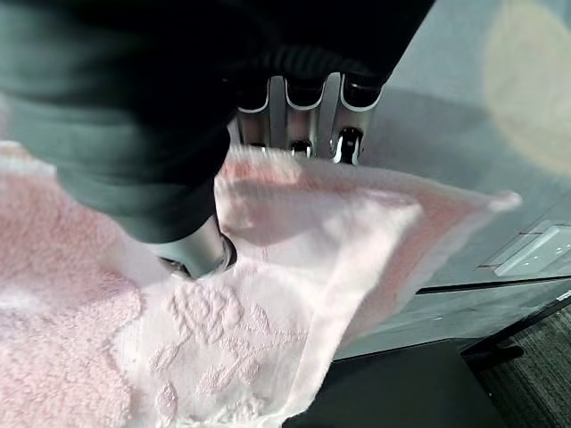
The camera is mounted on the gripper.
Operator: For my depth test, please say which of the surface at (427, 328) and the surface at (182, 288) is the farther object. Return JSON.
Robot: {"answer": "surface at (427, 328)"}
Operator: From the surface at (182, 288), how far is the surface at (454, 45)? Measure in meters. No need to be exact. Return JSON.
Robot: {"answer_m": 0.19}
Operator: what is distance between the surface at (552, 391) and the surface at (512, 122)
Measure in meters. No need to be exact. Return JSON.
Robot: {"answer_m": 0.87}
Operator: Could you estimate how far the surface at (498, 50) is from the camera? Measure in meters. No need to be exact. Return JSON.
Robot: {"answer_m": 0.15}
